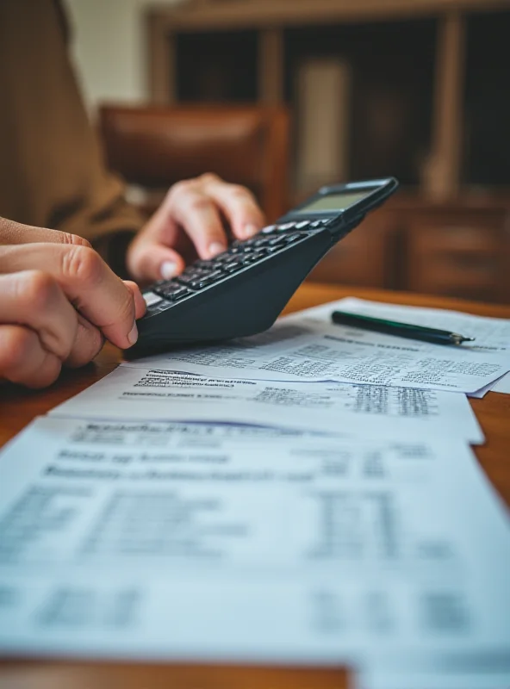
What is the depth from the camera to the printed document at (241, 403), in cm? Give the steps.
Edge pixels: (68, 400), (480, 427)
Real span across the view ≈ 19.0 cm
Span in pixels = √((480 - 68)² + (427 - 400)²) = 413 px
Focal length ≈ 630 px
Depth = focal length × real span / span in pixels = 630 × 19.0 / 413 = 29.0 cm
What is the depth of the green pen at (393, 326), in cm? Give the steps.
Edge pixels: (330, 316), (467, 341)
Real span across the view ≈ 9.7 cm
Span in pixels = √((467 - 330)² + (341 - 316)²) = 139 px
Depth = focal length × real span / span in pixels = 630 × 9.7 / 139 = 44.0 cm
